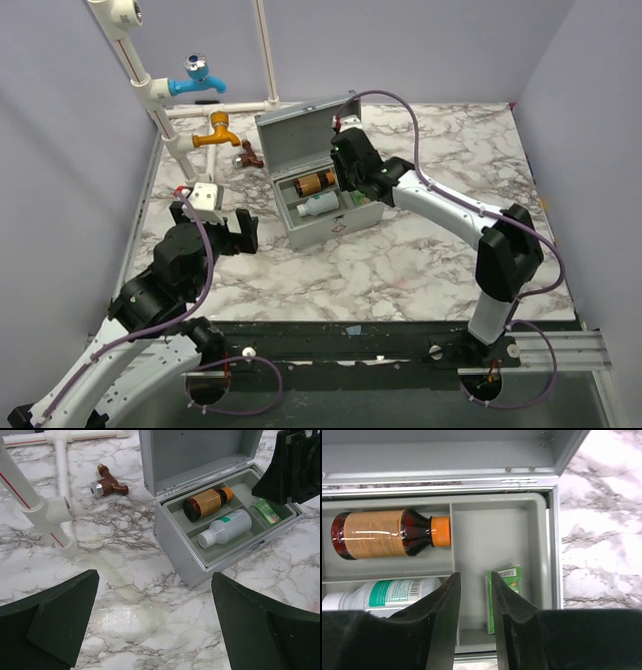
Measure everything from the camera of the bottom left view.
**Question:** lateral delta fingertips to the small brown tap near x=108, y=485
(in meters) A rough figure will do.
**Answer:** The left-right offset of the small brown tap near x=108, y=485 with respect to the end effector is 0.12 m to the left.

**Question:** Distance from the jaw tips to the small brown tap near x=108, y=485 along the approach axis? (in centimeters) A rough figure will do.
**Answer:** To be level with the small brown tap near x=108, y=485, the gripper must still advance 35 cm.

